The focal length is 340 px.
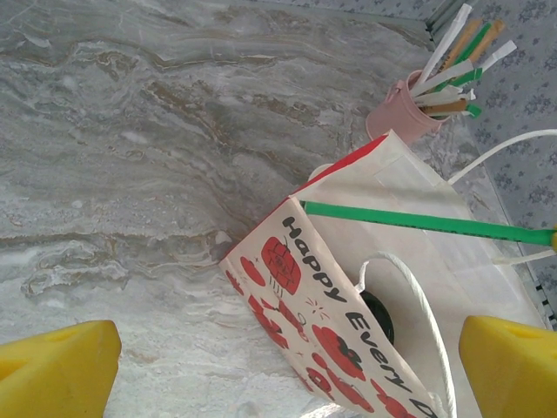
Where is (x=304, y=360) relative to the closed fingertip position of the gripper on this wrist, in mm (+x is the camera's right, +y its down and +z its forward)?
(22, 131, 281)

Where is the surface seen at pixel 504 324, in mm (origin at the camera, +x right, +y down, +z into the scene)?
(54, 28, 82)

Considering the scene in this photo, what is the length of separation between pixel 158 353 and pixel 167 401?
0.171 feet

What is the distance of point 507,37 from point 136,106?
0.750 m

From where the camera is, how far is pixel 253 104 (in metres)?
0.548

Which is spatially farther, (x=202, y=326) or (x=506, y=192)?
(x=506, y=192)

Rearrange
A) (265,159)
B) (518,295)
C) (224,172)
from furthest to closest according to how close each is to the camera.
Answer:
(265,159) → (224,172) → (518,295)

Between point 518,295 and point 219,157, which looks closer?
point 518,295

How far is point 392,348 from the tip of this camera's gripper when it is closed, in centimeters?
13.9

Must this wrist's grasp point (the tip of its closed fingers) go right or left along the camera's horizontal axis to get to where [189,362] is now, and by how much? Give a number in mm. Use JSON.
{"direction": "left", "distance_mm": 111}

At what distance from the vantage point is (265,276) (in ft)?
1.043

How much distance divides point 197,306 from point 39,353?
36.6 centimetres

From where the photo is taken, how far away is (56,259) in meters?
0.382

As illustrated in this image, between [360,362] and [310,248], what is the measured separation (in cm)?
10.3

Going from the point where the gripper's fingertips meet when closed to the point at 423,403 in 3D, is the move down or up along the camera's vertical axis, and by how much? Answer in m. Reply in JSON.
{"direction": "down", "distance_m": 0.087}

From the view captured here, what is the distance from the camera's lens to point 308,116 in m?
0.583

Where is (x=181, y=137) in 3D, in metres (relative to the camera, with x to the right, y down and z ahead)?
(-0.144, -0.103, 0.484)

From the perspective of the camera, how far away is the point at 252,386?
41.6cm

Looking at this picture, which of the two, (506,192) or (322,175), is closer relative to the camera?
(322,175)

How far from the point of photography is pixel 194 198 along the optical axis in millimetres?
463

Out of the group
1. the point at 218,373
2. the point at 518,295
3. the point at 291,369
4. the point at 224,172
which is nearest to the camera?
the point at 518,295

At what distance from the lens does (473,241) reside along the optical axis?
0.277 metres

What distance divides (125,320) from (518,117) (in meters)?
0.814

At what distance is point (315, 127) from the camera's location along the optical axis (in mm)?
580

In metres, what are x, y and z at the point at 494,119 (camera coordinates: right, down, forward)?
(0.473, -0.200, 0.755)

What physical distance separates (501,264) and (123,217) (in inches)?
15.89

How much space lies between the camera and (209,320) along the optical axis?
422 millimetres
